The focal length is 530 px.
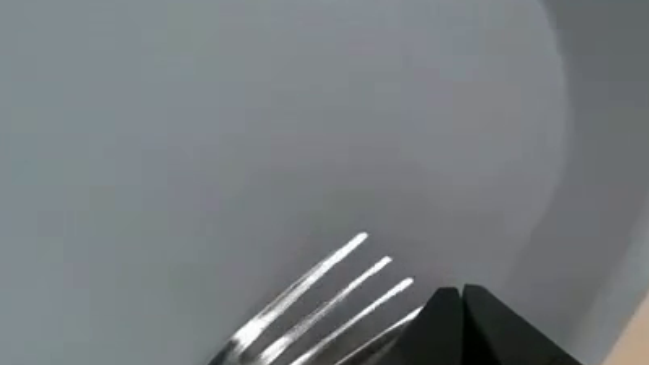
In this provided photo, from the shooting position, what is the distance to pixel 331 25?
12.5 centimetres

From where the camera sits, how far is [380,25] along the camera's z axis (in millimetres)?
123

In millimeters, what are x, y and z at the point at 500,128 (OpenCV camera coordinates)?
(43, -13, 124)

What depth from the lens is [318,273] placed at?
0.429 feet

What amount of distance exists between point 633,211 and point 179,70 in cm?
11.5

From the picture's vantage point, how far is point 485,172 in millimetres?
126

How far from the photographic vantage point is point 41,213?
0.426 ft

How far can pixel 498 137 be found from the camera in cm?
12.4

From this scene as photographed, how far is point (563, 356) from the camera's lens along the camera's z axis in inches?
2.69

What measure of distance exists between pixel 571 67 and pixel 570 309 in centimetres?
6.1

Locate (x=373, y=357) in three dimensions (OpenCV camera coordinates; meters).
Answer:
(0.013, 0.046, 0.135)

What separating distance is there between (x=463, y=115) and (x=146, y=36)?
2.94 inches

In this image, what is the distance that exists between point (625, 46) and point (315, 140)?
0.08 metres

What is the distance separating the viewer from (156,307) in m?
0.13

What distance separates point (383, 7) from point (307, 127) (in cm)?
3.3

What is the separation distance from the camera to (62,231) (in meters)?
0.13

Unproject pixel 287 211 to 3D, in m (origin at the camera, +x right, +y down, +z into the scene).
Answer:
(-0.008, 0.007, 0.129)

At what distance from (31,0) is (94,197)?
44 millimetres
